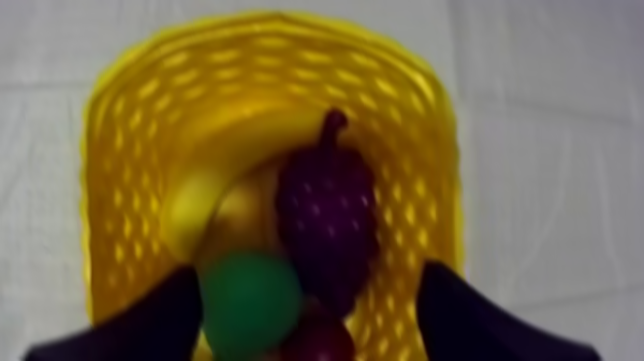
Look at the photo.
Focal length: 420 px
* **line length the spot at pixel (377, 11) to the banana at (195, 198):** 19.4 centimeters
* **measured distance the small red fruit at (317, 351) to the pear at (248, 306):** 4.6 centimeters
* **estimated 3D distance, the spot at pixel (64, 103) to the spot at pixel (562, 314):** 43.4 centimeters
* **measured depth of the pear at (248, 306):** 20.9 centimeters
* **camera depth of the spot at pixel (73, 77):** 25.8 centimeters
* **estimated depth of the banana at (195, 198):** 23.7 centimeters
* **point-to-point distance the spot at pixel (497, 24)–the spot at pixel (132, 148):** 30.2 centimeters
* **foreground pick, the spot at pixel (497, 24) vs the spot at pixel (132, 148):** the spot at pixel (132, 148)
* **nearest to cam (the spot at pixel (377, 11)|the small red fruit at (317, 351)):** the small red fruit at (317, 351)
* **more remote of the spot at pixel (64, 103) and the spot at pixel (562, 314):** the spot at pixel (562, 314)
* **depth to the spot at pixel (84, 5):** 26.2 centimeters
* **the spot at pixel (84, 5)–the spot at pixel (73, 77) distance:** 6.0 centimeters
